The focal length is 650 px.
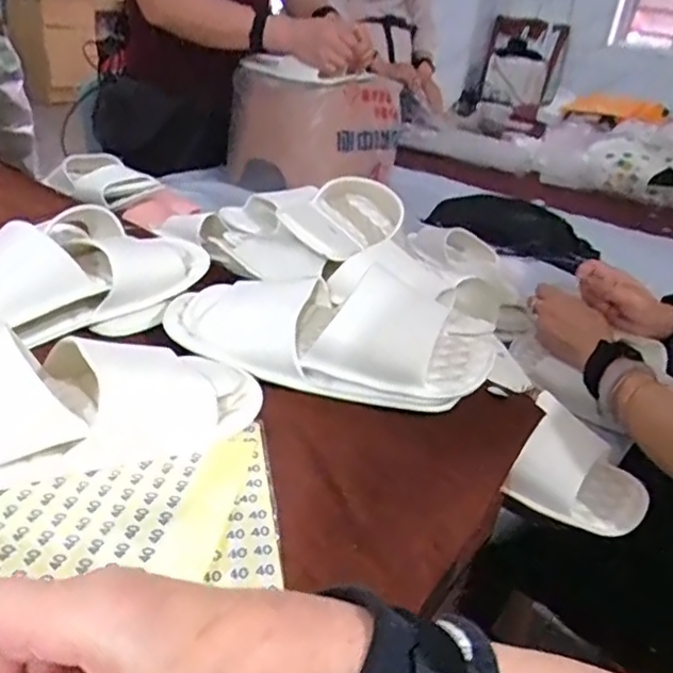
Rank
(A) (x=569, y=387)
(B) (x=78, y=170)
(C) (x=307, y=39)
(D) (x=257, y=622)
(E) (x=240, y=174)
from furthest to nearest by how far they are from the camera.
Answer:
(E) (x=240, y=174), (C) (x=307, y=39), (B) (x=78, y=170), (A) (x=569, y=387), (D) (x=257, y=622)

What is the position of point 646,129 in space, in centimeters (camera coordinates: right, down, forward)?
(97.8, -65.3, 205.9)

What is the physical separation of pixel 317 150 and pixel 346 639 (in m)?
1.179

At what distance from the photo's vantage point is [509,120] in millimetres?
2656

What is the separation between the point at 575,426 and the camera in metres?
0.639

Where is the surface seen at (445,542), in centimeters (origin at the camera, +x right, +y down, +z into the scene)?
(6.9, 13.1, 41.5)

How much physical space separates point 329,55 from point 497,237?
1.566 feet

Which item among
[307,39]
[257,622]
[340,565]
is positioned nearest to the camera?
[257,622]

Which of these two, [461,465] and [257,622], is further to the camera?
[461,465]

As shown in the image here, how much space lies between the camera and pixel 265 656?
0.219 meters

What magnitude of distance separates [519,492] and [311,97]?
890 millimetres

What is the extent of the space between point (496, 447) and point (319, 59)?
939mm

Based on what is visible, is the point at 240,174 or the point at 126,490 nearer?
the point at 126,490

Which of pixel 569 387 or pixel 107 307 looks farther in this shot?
pixel 569 387

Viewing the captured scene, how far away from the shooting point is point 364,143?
1.341 metres

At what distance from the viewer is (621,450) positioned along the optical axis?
0.697 meters

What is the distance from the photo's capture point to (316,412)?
1.590 ft

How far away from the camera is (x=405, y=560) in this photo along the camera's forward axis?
39.1 cm

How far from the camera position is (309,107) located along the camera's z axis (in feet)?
4.075

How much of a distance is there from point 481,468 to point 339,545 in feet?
0.501

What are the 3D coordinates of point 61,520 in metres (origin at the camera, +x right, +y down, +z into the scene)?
(-0.155, 0.103, 0.367)

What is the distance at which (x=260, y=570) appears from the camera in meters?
0.348

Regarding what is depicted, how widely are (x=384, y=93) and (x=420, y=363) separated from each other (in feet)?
3.472
